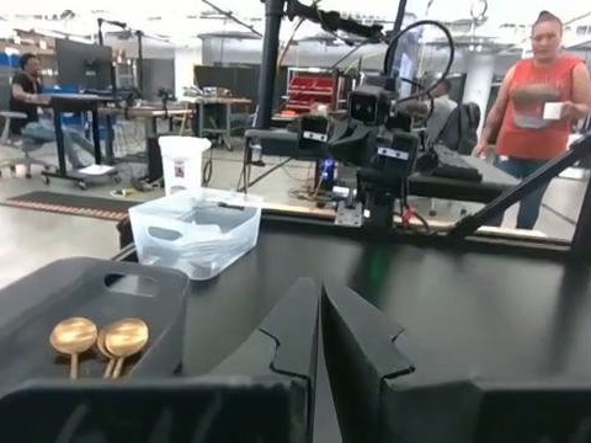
**Give me the range from the camera to the surface at (227, 245).
1) 0.36 meters 2) 0.81 meters 3) 0.54 meters**
3) 0.54 meters

**What's the camera's distance to the surface at (150, 183)?
1) 8.61 meters 2) 4.27 meters 3) 1.05 meters 4) 2.12 meters**
2) 4.27 meters

**Could you estimate how far the table at (452, 277) is from the camera?
1) 0.60 meters 2) 1.28 meters 3) 2.73 meters 4) 5.82 meters**
1) 0.60 meters

